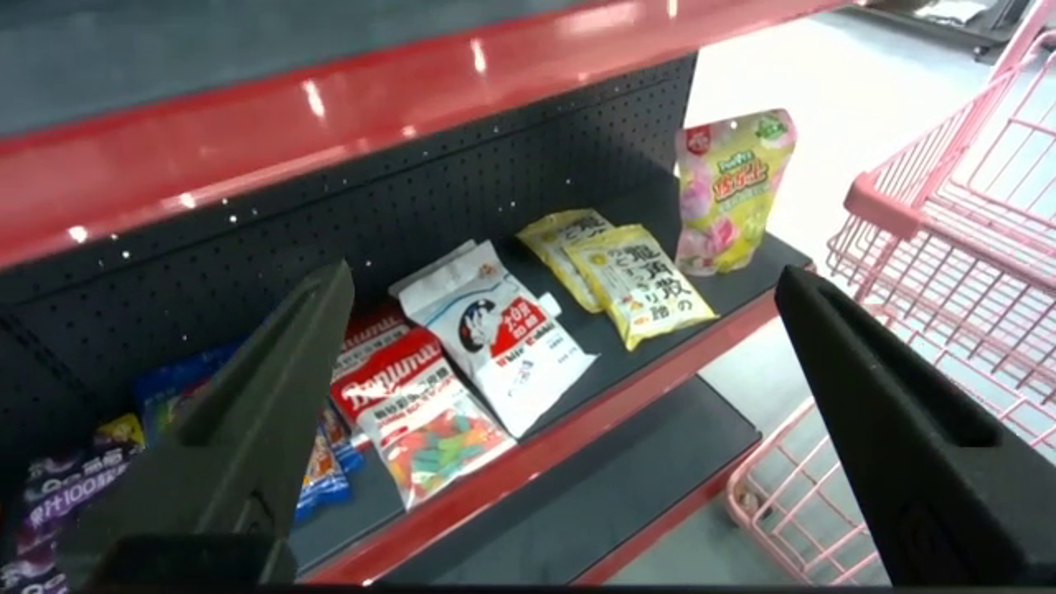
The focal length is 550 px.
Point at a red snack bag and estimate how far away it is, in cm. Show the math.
Pixel: (401, 396)
Edges: (377, 352), (461, 476)
Size in the image = sqrt((461 - 377)**2 + (476 - 352)**2) = 150 px
Physical size ~ 16.3 cm
Depth = focal length * physical size / size in the image = 550 * 16.3 / 150 = 59.8 cm
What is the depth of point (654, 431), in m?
0.975
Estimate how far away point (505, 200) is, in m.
0.743
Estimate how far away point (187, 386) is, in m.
0.576
